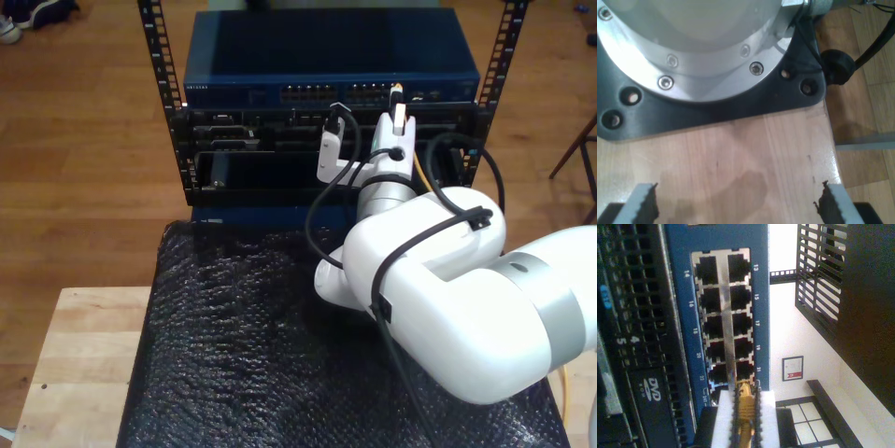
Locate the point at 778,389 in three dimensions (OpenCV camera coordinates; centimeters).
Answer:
(48.1, 91.5, 471.7)

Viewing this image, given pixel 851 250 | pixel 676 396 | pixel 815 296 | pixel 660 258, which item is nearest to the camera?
pixel 660 258

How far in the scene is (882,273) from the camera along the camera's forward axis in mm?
290

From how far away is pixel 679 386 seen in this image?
5.34 inches

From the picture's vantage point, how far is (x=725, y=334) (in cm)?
13.9

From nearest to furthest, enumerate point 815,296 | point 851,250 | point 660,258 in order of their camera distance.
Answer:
1. point 660,258
2. point 851,250
3. point 815,296

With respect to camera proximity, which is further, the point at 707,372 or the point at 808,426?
the point at 808,426

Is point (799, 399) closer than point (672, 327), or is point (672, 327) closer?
point (672, 327)

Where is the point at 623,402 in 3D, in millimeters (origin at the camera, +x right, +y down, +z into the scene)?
(-58, 31, 132)

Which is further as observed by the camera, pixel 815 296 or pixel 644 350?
pixel 815 296

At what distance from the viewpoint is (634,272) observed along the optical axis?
0.109 m

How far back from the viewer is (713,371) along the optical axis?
0.493 ft

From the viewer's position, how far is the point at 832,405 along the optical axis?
4323mm

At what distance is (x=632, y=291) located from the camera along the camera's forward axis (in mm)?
111

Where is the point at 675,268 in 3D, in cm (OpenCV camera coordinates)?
(-3.1, -2.8, 11.9)

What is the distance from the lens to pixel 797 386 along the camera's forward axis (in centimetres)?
477.1

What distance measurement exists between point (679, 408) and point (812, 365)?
4.599m

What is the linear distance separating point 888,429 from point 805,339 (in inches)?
63.06

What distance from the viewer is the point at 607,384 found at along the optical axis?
4.85 inches

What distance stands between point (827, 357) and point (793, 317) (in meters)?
0.996

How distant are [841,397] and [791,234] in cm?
289.1

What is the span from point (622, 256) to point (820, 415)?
14.586 feet
